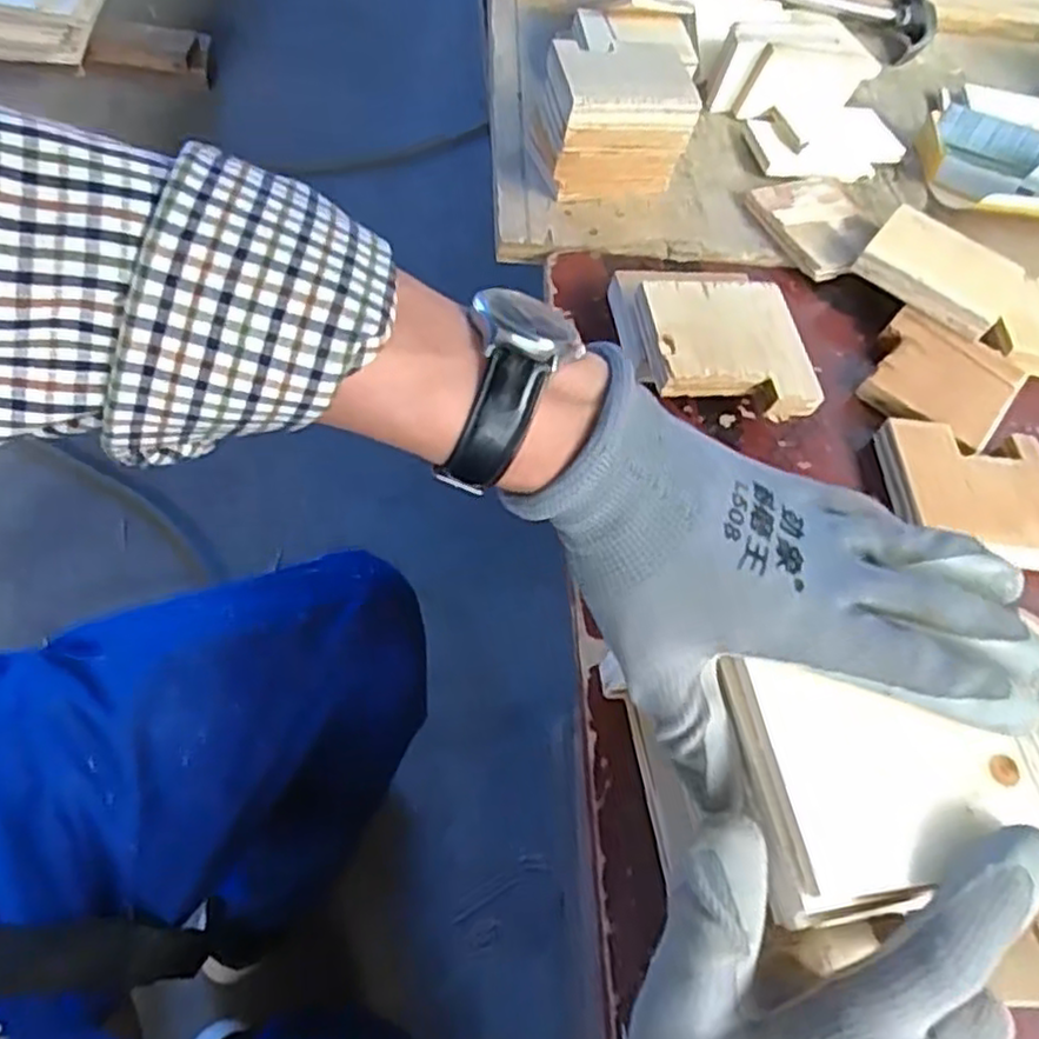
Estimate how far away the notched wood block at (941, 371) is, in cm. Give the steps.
Opposite edges: (878, 338), (1013, 402)
Actual span ≈ 9.5 cm
Span in pixels = √((1013 - 878)² + (402 - 338)²) = 149 px
Focal length ≈ 800 px
Distance from the camera = focal length × actual span / span in pixels = 800 × 9.5 / 149 = 51.0 cm
